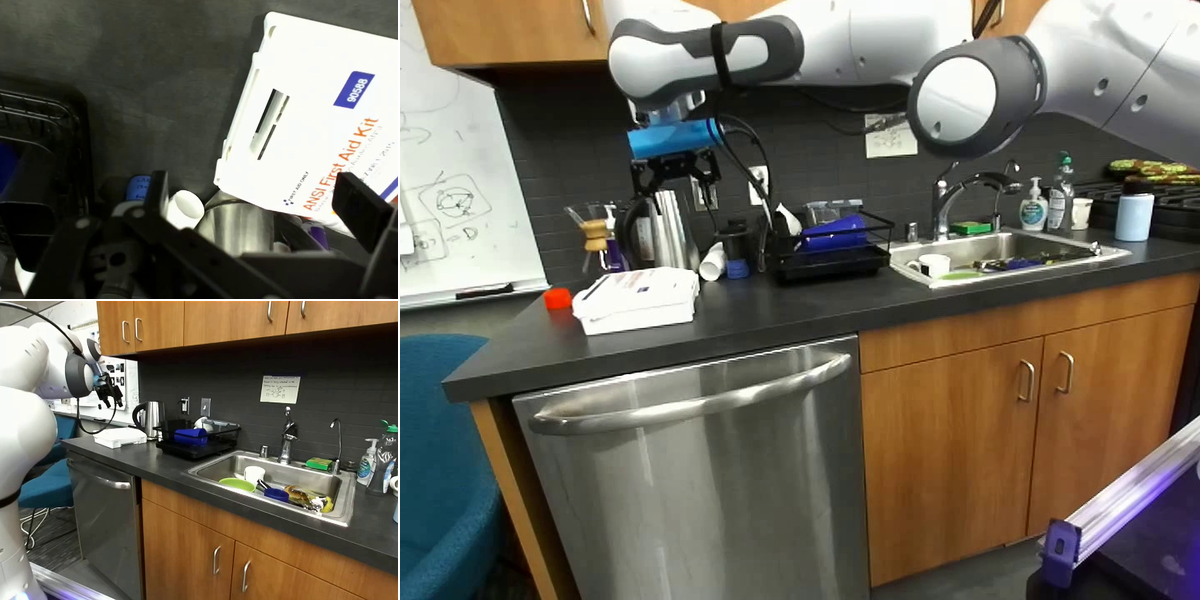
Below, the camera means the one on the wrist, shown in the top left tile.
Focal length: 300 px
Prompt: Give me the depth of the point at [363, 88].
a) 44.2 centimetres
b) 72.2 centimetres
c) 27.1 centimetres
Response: c

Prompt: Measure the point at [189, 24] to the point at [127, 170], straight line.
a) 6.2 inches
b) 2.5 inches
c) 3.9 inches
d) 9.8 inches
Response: d

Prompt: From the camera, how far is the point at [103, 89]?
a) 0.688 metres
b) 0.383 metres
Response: b

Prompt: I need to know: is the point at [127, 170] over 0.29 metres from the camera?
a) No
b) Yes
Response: b

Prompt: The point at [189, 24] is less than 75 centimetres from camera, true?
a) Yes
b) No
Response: a

